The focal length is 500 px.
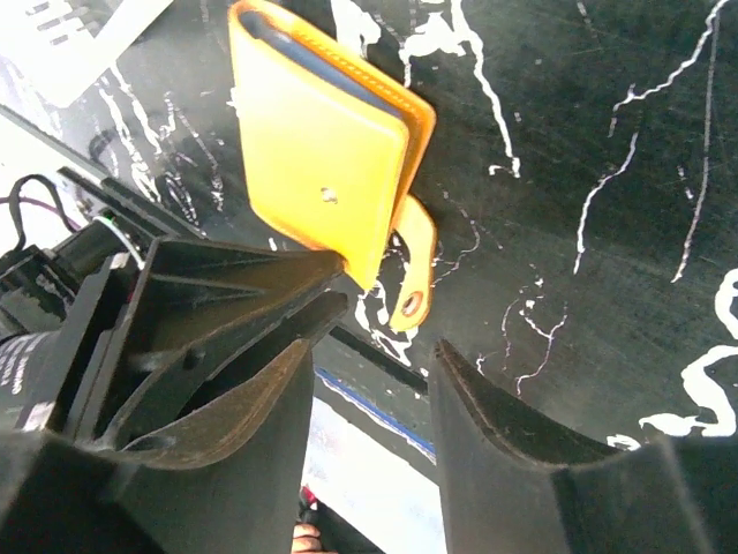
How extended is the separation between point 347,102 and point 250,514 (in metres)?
0.12

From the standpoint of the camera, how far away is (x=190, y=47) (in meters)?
0.22

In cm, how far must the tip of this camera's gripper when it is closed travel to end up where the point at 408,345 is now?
12.8

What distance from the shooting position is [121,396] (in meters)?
0.17

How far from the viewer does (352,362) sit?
0.35 meters

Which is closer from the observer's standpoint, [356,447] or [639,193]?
[639,193]

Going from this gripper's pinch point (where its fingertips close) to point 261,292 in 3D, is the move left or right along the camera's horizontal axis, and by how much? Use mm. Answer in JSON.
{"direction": "left", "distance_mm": 45}

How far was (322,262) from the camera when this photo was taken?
220mm

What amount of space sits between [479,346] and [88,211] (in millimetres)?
429

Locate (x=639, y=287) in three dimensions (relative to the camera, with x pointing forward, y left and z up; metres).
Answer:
(0.154, -0.084, -0.003)

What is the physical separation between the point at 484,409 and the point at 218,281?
0.507ft

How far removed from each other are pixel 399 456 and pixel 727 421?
0.28 meters

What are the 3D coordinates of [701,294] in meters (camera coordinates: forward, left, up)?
(0.142, -0.096, -0.005)

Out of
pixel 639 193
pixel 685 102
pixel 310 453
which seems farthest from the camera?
pixel 310 453

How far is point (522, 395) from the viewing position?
0.24 metres

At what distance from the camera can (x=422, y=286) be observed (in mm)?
209

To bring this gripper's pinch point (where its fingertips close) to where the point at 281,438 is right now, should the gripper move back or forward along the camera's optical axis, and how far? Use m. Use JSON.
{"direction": "back", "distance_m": 0.056}

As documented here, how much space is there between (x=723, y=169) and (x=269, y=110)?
13.7cm

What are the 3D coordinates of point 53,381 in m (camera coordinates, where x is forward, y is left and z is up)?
(0.164, 0.104, -0.034)

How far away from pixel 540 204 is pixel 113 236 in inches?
15.35

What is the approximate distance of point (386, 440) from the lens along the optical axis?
400 millimetres

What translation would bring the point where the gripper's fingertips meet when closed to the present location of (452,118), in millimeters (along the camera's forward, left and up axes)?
(8, -26, 70)

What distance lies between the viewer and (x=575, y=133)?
0.441 feet

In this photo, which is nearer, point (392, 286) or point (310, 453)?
point (392, 286)

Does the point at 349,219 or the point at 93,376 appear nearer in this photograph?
the point at 93,376

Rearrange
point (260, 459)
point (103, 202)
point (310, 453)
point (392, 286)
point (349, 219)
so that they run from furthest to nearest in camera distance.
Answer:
point (310, 453) > point (103, 202) > point (392, 286) > point (349, 219) > point (260, 459)

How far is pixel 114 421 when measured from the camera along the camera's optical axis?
15.3 cm
